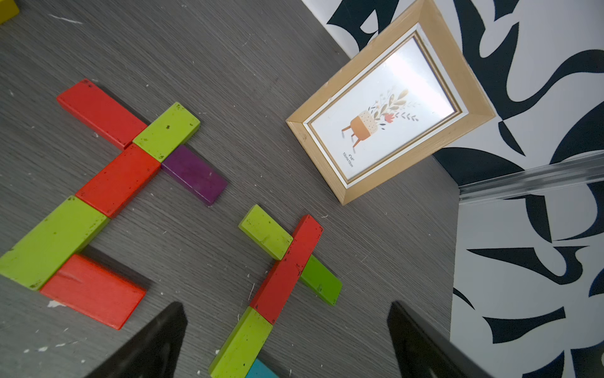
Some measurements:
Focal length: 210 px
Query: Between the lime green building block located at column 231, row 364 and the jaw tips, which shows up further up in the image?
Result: In the image, the jaw tips appear further up.
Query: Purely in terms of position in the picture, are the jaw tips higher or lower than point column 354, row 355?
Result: The jaw tips are higher in the picture.
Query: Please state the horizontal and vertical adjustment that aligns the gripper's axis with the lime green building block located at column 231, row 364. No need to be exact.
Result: Move 5 centimeters to the left and 13 centimeters down.
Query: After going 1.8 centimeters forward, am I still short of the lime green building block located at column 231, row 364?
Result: Yes.
